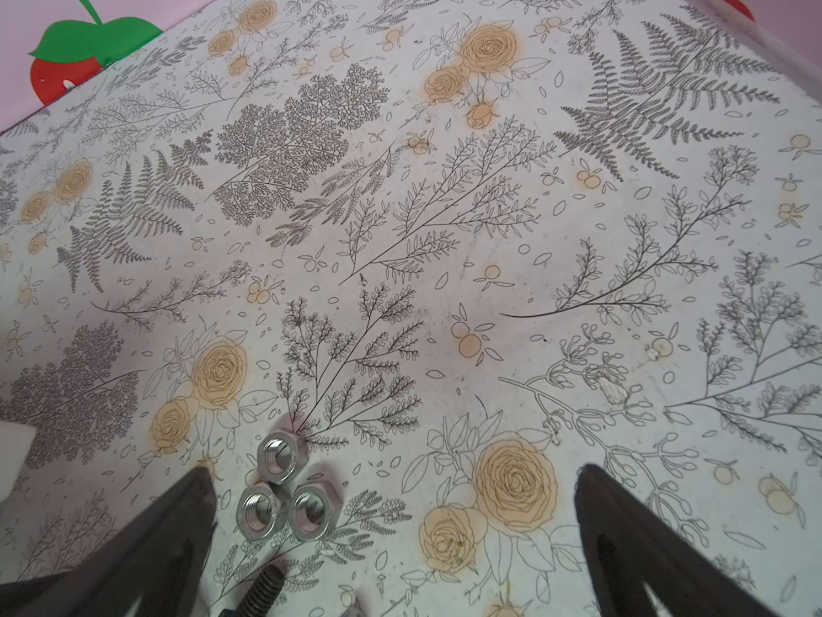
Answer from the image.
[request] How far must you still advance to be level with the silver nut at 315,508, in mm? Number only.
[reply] 62
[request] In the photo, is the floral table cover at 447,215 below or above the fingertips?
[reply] Above.
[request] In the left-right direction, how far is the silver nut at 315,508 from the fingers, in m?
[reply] 0.043 left
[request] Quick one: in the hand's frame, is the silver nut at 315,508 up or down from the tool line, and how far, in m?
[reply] 0.100 down
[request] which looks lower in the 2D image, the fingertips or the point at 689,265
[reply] The fingertips.
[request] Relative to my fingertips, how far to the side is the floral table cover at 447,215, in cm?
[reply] 3.2 right
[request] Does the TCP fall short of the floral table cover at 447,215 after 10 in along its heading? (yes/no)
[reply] No.
